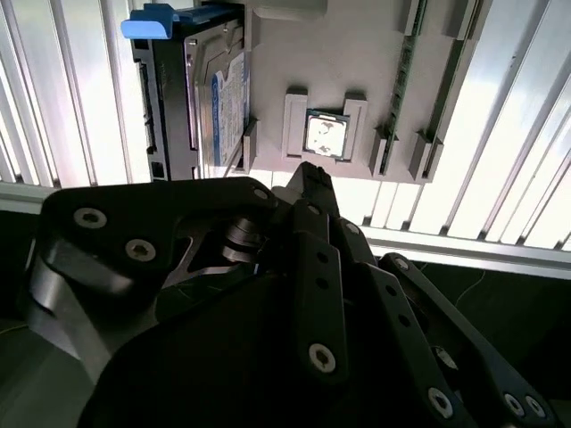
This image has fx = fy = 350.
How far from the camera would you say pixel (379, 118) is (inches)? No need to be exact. Roughly 12in.
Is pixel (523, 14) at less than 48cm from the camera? yes
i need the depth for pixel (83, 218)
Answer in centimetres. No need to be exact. About 7cm.
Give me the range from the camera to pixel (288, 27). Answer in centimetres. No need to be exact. I'd say 26cm.
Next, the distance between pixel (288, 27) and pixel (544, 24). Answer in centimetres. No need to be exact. approx 19cm
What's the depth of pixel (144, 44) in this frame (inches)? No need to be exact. 5in, roughly.
